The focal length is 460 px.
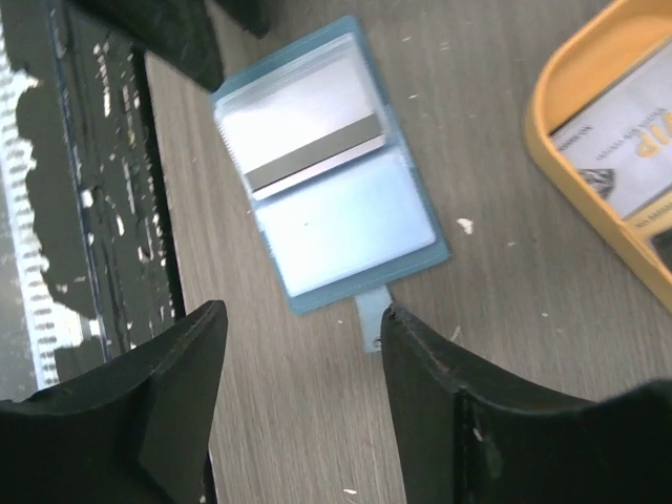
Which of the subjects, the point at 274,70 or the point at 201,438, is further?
the point at 274,70

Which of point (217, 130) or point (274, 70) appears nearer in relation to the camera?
point (274, 70)

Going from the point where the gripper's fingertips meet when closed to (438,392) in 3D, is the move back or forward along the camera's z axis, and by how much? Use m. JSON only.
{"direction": "back", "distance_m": 0.064}

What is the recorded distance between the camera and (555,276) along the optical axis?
0.866 ft

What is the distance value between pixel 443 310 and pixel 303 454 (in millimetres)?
132

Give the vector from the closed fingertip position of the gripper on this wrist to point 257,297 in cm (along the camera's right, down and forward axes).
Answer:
(-4.0, 1.0, 15.0)

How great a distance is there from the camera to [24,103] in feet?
1.063

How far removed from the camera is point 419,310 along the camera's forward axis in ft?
0.916

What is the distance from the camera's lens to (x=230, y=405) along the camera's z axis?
306 millimetres

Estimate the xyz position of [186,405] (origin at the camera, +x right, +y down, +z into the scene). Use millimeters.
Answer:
(-34, 35, 100)

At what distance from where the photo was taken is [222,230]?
30.2 cm

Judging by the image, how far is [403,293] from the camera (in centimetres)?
28.1

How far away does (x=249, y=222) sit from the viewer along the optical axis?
11.72 inches

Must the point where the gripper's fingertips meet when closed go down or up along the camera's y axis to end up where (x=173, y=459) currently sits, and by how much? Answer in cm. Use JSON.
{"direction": "down", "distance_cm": 2.3}

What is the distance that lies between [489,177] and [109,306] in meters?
0.271

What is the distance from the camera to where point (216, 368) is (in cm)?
13.3

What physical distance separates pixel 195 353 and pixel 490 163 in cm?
21.6

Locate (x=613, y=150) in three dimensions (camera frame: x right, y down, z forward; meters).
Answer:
(0.145, -0.053, 0.244)

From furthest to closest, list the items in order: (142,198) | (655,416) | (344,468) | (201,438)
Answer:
(142,198) → (344,468) → (201,438) → (655,416)

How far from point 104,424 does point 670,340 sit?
28.9 centimetres

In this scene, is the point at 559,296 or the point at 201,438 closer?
the point at 201,438

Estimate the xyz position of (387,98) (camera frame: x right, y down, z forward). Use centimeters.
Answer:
(3.1, -9.3, 27.7)

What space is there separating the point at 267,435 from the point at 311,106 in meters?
0.214

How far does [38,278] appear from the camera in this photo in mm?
328

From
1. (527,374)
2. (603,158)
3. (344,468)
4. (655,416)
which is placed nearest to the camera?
(655,416)

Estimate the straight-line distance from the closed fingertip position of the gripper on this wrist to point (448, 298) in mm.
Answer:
150

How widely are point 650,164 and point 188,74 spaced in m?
0.238
